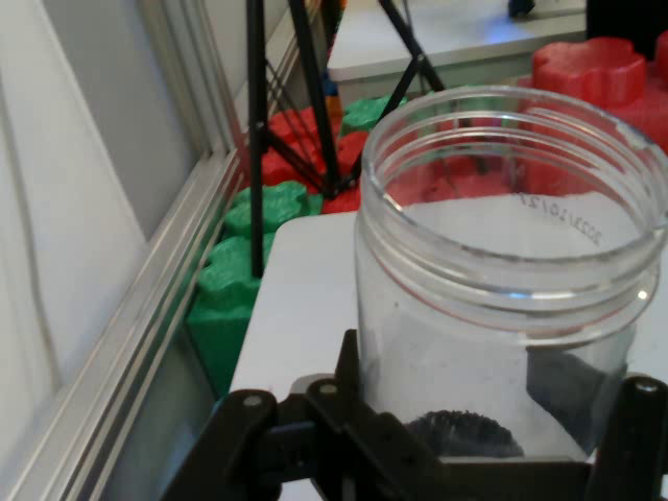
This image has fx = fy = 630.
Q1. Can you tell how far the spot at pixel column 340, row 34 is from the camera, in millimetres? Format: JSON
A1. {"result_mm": 1437}

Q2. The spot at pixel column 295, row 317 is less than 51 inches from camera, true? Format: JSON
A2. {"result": true}

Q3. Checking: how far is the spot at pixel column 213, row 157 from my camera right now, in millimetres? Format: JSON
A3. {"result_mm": 1034}

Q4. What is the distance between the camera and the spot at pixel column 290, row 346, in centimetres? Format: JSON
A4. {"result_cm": 60.3}

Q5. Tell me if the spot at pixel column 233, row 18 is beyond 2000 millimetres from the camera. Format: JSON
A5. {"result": false}

